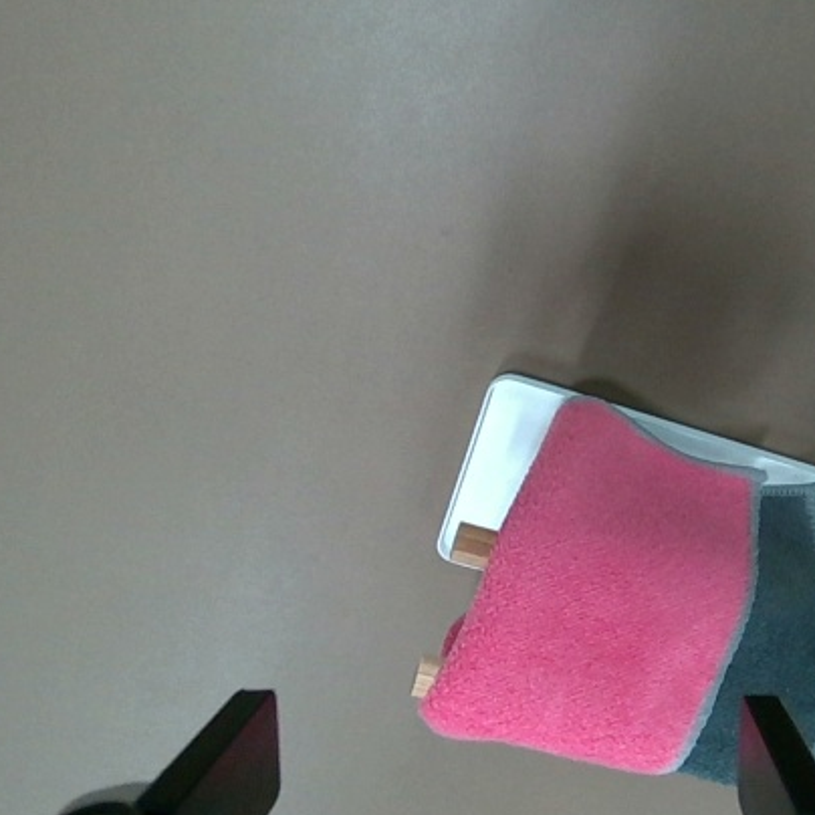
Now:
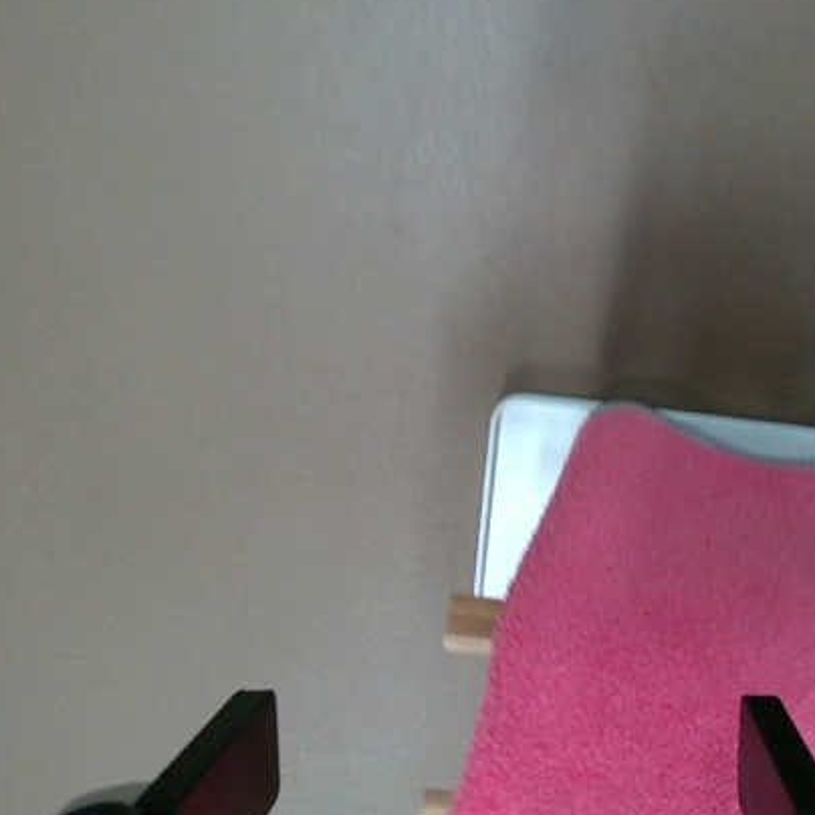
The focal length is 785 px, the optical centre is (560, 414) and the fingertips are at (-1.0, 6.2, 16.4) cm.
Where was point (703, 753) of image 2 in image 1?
[618, 653]
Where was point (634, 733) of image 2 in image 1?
[575, 634]
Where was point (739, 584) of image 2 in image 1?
[659, 546]
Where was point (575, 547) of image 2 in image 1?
[552, 503]
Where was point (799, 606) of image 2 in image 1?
[697, 567]
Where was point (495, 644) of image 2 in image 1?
[490, 561]
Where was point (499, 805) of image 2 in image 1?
[479, 668]
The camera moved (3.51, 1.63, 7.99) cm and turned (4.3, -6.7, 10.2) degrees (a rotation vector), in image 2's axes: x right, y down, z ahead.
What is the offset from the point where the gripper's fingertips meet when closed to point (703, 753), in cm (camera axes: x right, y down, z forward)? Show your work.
In image 1: (618, 653)
Lens distortion: small
Corrected for the turn = (618, 653) rotated by (-4.3, 6.7, -10.2) degrees = (763, 701)
Shift in x = 763 − 703 = 60 px
Pixels from centre = 763 − 560 = 203 px
Depth = (focal length × move right − pixels from centre × move ahead) / shift = (785 × 3.51 − 203 × 7.99) / 60 = (2755.35 − 1621.97) / 60 = 1133.38 / 60 = 18.9 cm
Right of the camera = (x − centre x) × depth / focal length = (703 − 560) × 18.9 / 785 = 3.4 cm
Down from the camera = (y − centre y) × depth / focal length = (753 − 414) × 18.9 / 785 = 8.2 cm
Offset = (right, down, depth) − fingertips = (3.4, 8.2, 18.9) − (-1.0, 6.2, 16.4) = (4.4, 2.0, 2.5) cm
Between the fingers? no
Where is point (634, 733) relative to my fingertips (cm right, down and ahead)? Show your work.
In image 1: (575, 634)
Lens distortion: small
Corrected for the turn = (575, 634) rotated by (-4.3, 6.7, -10.2) degrees = (714, 687)
Shift in x = 714 − 634 = 80 px
Pixels from centre = 714 − 560 = 154 px
Depth = (focal length × move right − pixels from centre × move ahead) / shift = (785 × 3.51 − 154 × 7.99) / 80 = (2755.35 − 1230.46) / 80 = 1524.89 / 80 = 19.1 cm
Right of the camera = (x − centre x) × depth / focal length = (634 − 560) × 19.1 / 785 = 1.8 cm
Down from the camera = (y − centre y) × depth / focal length = (733 − 414) × 19.1 / 785 = 7.8 cm
Offset = (right, down, depth) − fingertips = (1.8, 7.8, 19.1) − (-1.0, 6.2, 16.4) = (2.8, 1.6, 2.7) cm
Between the fingers? no
